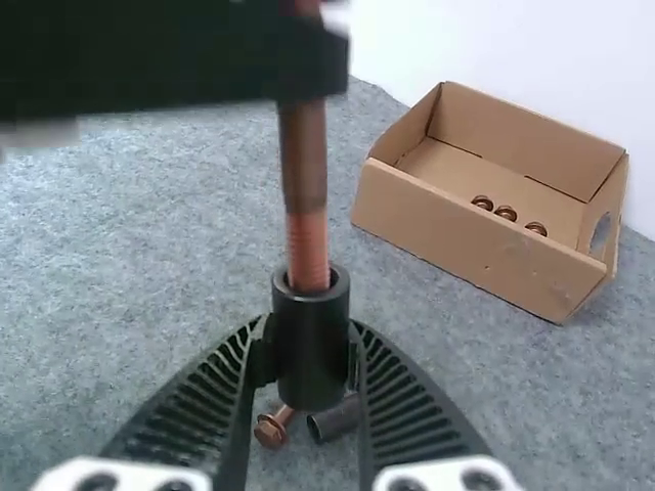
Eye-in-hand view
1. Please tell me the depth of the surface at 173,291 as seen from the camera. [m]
0.324
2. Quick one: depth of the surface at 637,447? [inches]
11.8
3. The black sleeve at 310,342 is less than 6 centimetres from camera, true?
No.
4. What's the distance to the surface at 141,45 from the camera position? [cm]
7.0
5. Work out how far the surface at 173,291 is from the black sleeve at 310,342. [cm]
23.5
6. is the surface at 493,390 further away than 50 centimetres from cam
No.
